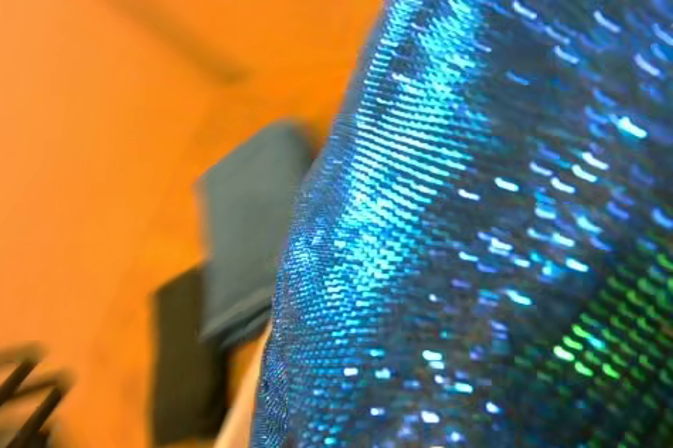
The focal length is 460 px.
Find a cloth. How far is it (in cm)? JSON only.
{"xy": [251, 185], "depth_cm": 65.9}
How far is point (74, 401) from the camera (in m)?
0.869
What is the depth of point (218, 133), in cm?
94.1
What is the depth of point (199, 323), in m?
0.650
